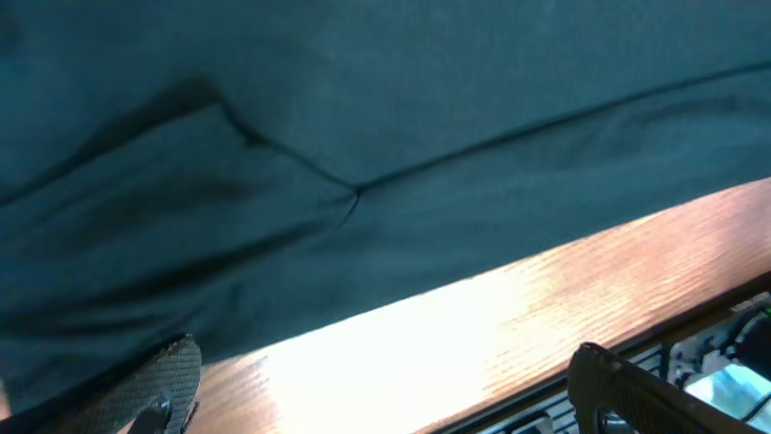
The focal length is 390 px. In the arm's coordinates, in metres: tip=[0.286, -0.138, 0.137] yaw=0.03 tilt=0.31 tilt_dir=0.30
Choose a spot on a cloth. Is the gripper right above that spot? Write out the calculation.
Cloth: pixel (284, 160)
Spot straight below the gripper: (310, 184)
Offset right in the picture ≈ -0.013 m
Offset up in the picture ≈ 0.015 m
Picture right, in the arm's axes = (cos(yaw), sin(yaw)) = (cos(0.03), sin(0.03)) = (1.000, 0.030)
Picture up, in the arm's axes = (-sin(yaw), cos(yaw)) = (-0.030, 1.000)
Move = offset right × picture right + offset up × picture up = -0.013 × (1.000, 0.030) + 0.015 × (-0.030, 1.000) = (-0.013, 0.015) m
New position = tip + move = (0.286, -0.138) + (-0.013, 0.015) = (0.273, -0.123) m
Length of the move = √((-0.013)² + 0.015²) = 0.01985 m
Lined up (within 0.02 m)? 0.01985 < 0.02, so yes
